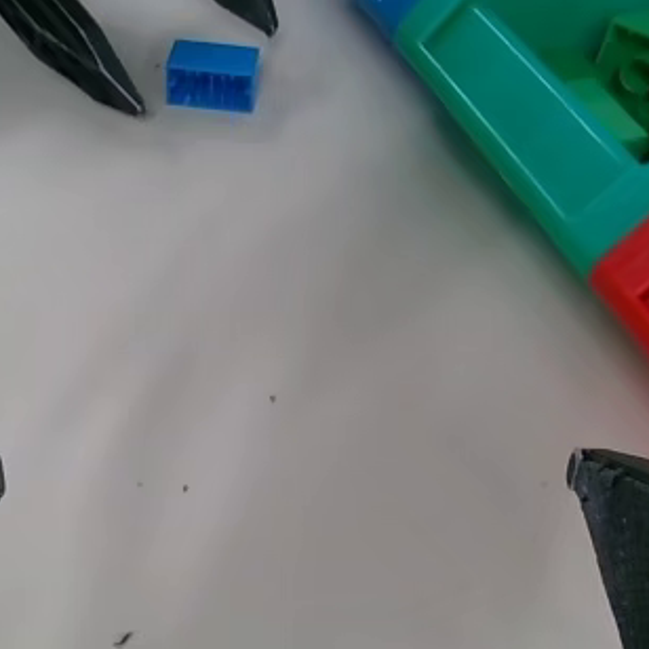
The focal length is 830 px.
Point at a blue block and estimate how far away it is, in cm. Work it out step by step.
Position in the image: (213, 76)
Edges: (166, 72), (256, 80)
Size in pixels = sqrt((256 - 166)^2 + (80 - 72)^2) = 90 px
Actual size: about 3.2 cm
Depth = focal length * actual size / size in pixels = 830 * 3.2 / 90 = 29.5 cm
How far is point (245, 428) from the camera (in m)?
0.220
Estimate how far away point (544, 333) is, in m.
0.239
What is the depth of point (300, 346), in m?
0.239
